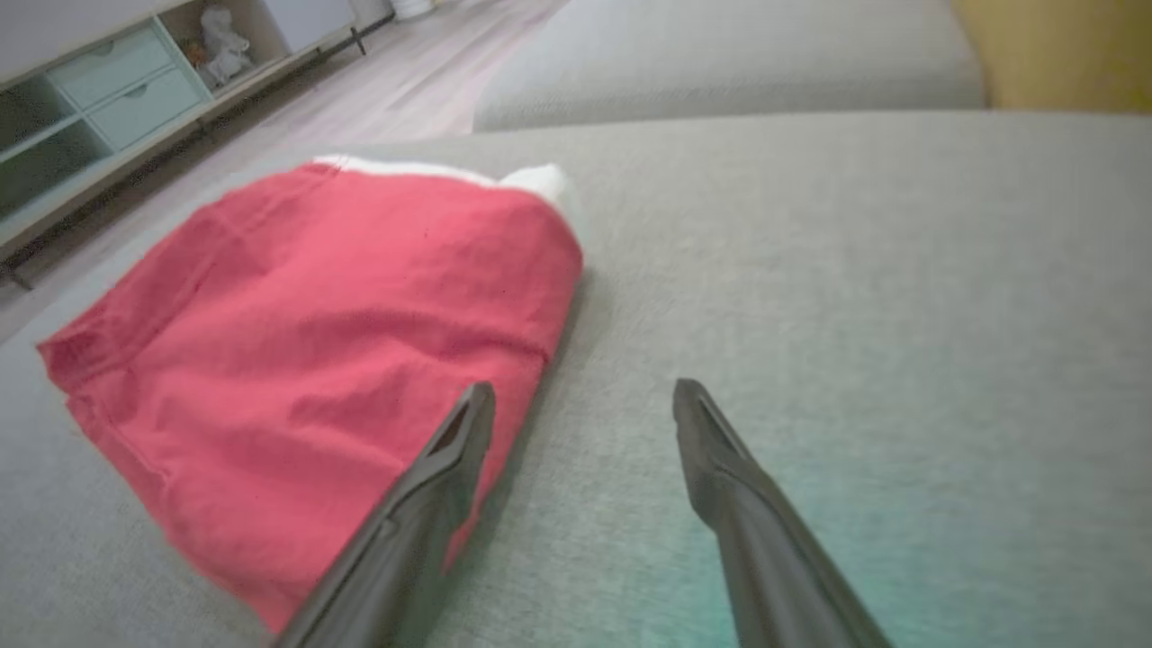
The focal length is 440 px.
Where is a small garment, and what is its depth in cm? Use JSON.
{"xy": [357, 289], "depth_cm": 14.5}
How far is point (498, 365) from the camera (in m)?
0.146
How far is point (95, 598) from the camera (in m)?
0.164
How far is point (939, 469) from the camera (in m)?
0.121
